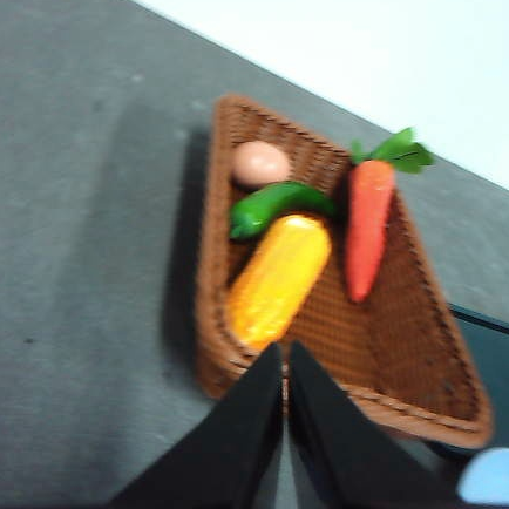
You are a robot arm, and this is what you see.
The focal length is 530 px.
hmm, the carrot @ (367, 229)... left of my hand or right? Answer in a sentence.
Relative to the gripper, the carrot @ (367, 229) is on the right.
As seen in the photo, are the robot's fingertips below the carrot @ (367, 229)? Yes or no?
Yes.
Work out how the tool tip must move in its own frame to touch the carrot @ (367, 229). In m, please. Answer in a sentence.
The gripper should go 0.069 m to the right, 0.089 m down and 0.319 m forward.
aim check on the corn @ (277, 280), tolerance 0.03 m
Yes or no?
No
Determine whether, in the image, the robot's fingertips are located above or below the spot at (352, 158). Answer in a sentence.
The robot's fingertips appear below the spot at (352, 158) in the image.
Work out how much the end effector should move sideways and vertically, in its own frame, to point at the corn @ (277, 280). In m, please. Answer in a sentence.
Move the gripper 0.006 m to the left and 0.074 m down.
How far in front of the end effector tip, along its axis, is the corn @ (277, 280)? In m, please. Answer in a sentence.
Along the gripper's pointing direction, the corn @ (277, 280) lies ahead of the fingertips by 0.189 m.
